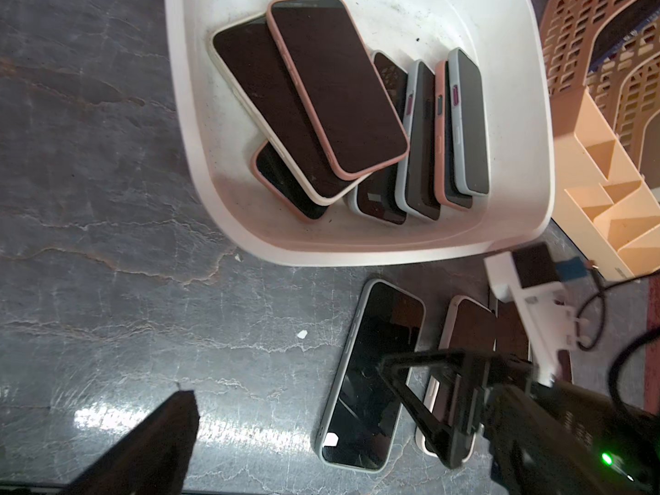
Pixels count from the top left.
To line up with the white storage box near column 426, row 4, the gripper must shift right.
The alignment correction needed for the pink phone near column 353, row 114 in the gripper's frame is 0.7 cm right and 5.1 cm up.
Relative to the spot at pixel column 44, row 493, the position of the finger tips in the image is higher.
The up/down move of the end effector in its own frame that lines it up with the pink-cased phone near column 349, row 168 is 1.8 cm up.
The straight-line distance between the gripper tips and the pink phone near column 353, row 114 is 21.2 cm.
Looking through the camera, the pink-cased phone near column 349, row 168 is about 24.3 cm away.
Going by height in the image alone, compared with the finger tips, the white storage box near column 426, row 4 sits higher.
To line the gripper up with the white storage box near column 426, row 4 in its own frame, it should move 9.4 cm right and 14.4 cm up.
